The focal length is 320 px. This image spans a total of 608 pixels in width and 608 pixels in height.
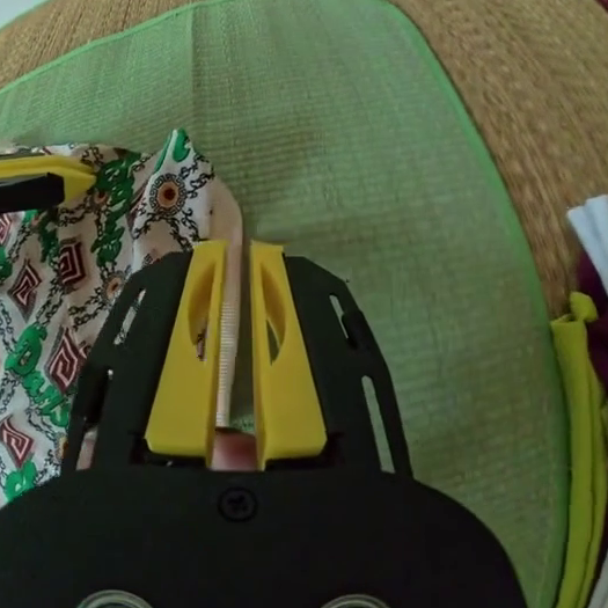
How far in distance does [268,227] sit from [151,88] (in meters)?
0.197

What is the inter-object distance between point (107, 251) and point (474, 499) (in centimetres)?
30.0

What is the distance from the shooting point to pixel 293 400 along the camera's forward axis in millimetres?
73

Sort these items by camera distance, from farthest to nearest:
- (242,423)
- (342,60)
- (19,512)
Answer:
(342,60) > (242,423) > (19,512)

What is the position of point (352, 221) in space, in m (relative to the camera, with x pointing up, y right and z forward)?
(0.053, 0.033, 0.210)

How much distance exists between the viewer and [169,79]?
0.243 m

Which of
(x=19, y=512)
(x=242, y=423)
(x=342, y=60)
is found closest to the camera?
(x=19, y=512)

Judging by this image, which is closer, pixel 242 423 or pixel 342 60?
pixel 242 423

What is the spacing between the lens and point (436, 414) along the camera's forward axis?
18.6 cm

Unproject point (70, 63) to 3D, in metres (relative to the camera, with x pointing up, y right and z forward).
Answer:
(0.304, -0.288, 0.265)

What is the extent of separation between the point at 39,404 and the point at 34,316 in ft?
0.233

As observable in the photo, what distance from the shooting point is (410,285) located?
20.1cm

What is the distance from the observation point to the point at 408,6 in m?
0.256

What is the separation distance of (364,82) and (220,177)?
14.7cm

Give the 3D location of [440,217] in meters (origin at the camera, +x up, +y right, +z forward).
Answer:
(0.055, 0.094, 0.209)

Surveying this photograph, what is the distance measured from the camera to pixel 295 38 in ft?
0.809

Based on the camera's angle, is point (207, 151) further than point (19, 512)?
Yes

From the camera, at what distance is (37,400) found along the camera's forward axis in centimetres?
18.9

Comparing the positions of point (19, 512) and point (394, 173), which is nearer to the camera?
point (19, 512)

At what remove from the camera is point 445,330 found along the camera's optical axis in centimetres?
19.5

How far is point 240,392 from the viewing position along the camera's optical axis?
0.610ft

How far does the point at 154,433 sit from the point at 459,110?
0.957ft

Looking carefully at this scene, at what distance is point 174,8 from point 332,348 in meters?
0.443
